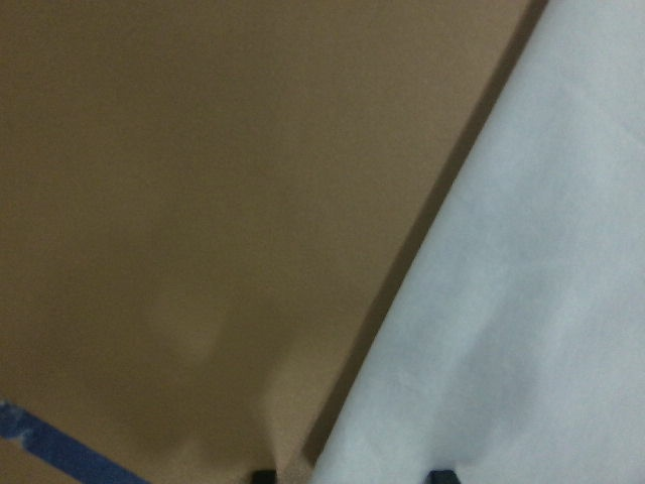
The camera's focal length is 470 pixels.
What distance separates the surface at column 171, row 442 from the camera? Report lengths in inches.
~5.6 in
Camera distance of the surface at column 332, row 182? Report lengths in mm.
~147 mm
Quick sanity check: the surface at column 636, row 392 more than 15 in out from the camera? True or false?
false
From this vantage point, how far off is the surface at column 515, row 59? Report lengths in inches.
~6.0 in
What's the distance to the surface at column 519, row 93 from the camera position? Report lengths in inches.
~6.0 in
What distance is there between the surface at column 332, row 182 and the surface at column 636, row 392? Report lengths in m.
~0.128 m
